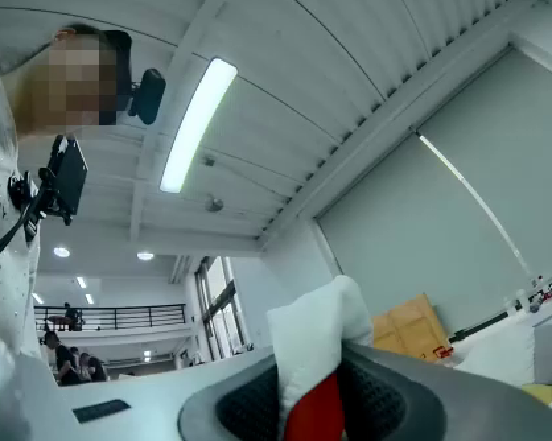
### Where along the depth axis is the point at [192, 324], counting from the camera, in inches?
approximately 263.7in

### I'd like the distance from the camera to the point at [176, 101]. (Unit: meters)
approximately 1.578m

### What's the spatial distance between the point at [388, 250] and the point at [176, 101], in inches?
approximately 103.5in

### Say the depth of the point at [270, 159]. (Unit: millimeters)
approximately 2445mm

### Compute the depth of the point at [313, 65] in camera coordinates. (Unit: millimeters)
approximately 1656mm

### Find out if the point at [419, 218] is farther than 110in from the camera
no

